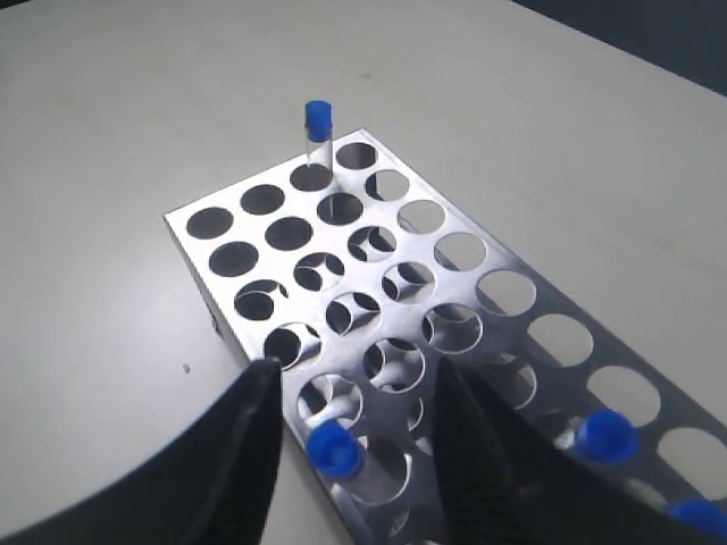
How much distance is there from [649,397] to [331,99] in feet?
1.083

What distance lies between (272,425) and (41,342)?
26.9 centimetres

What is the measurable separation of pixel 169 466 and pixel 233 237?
0.570 feet

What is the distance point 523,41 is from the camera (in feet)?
1.715

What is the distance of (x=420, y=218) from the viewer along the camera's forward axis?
0.364 m

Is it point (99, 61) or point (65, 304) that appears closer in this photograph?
point (65, 304)

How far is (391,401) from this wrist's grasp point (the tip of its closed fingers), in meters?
0.069

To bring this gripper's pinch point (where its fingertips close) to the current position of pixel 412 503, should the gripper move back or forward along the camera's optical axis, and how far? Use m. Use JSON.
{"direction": "forward", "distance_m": 0.043}

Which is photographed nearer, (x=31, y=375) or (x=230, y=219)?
(x=230, y=219)

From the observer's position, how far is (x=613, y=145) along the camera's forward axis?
40.5cm

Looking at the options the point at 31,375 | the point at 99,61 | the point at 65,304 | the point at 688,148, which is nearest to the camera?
the point at 31,375

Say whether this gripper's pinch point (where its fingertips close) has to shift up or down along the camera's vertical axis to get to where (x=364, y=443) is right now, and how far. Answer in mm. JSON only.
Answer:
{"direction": "down", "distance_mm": 30}

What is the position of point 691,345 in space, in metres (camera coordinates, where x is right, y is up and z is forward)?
(0.168, -0.049, 0.288)

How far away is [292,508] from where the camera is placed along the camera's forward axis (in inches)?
9.69

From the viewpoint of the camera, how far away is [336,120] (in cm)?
45.3

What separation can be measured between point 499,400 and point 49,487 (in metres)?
0.247

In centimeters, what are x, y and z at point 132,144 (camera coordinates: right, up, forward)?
(-18.3, 8.3, 45.0)

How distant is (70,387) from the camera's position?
0.296 metres

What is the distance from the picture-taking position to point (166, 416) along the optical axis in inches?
11.05

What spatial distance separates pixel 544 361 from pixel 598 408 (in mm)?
21

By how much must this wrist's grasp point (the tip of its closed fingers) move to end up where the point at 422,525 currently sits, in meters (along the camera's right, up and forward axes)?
(0.017, -0.046, 0.039)

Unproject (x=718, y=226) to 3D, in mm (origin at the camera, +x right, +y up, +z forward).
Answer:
(216, 14, 344)

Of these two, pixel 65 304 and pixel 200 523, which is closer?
pixel 200 523

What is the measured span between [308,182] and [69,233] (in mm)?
208

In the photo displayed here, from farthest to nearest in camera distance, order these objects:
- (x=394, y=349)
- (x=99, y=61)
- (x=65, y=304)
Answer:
1. (x=99, y=61)
2. (x=65, y=304)
3. (x=394, y=349)

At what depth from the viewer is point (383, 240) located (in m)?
0.246

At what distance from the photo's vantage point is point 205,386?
290mm
